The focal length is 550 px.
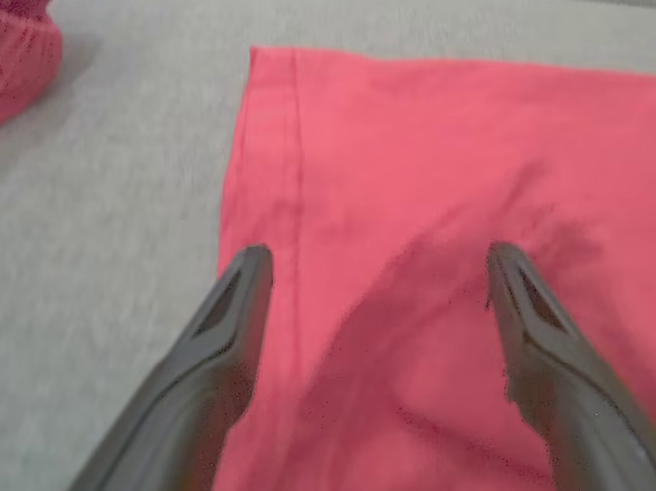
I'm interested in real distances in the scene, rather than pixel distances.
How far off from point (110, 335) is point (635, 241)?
0.14m

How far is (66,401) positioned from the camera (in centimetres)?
12.5

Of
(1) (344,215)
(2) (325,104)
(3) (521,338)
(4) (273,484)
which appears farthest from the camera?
(2) (325,104)

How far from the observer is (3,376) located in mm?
129

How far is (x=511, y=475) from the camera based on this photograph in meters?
0.11

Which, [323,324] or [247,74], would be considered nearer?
[323,324]

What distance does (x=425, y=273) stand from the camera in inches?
5.65

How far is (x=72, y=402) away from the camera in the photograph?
0.409 feet

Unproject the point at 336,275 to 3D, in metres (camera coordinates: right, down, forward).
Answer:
(0.003, 0.008, 0.142)

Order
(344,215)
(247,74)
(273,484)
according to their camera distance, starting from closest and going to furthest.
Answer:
(273,484) → (344,215) → (247,74)

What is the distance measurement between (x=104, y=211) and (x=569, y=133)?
0.509 feet

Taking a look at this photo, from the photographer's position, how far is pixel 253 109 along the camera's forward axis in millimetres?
192

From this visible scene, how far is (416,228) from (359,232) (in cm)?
1.6

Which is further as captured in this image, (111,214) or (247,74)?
(247,74)

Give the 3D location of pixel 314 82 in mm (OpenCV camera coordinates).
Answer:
(-4, -61, 202)

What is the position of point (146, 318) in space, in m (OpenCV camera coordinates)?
(-0.044, 0.018, 0.138)

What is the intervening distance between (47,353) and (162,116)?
0.09 metres

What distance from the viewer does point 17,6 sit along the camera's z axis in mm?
211

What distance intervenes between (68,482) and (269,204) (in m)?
0.08

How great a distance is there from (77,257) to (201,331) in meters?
0.08

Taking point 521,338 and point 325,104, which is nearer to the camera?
point 521,338

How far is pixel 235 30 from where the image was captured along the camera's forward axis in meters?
0.24

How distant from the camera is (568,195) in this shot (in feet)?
0.54
